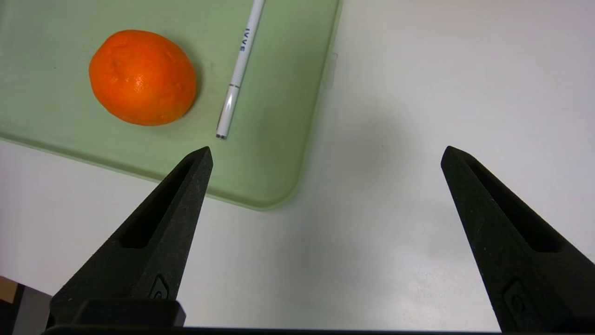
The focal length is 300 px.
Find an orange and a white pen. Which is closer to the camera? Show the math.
Orange: pixel (141, 70), depth ≈ 21.1 cm
White pen: pixel (236, 82), depth ≈ 26.0 cm
Compare the depths: 21.1 < 26.0
Closer: orange
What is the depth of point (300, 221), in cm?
25.1
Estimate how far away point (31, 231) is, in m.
0.31
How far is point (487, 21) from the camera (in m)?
0.23
